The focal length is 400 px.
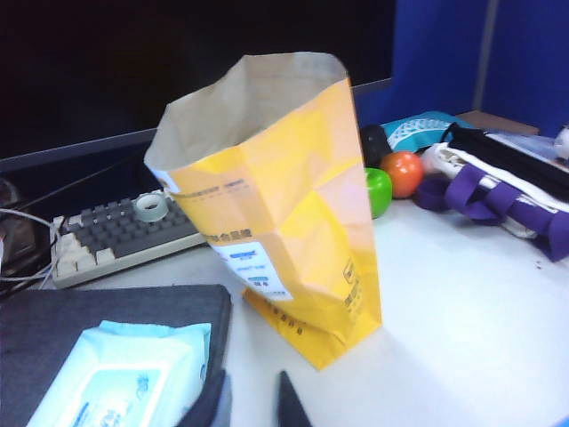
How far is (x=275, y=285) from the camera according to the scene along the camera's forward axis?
34.5 cm

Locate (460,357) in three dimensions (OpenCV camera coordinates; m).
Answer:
(0.168, 0.142, 0.405)

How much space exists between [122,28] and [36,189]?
0.269 meters

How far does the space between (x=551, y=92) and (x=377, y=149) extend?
0.407 meters

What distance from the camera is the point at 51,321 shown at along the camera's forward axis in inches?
18.13

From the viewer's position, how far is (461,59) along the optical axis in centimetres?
89.9

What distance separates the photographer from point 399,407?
36.3 cm

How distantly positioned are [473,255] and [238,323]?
1.054 ft

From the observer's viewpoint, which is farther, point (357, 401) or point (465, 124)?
point (465, 124)

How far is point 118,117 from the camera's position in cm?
50.9

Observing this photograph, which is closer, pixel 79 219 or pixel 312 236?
pixel 312 236

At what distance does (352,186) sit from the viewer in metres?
0.316

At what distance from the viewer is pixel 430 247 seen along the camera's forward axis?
1.854 ft

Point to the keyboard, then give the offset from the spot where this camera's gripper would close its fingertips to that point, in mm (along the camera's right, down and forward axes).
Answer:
(116, 232), offset (-244, -12, 488)

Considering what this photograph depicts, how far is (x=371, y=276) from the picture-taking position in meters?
0.390

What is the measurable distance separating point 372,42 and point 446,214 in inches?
11.57

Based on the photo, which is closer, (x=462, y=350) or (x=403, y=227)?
(x=462, y=350)

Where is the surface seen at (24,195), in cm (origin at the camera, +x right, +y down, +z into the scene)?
(-37.4, -2.7, 56.8)
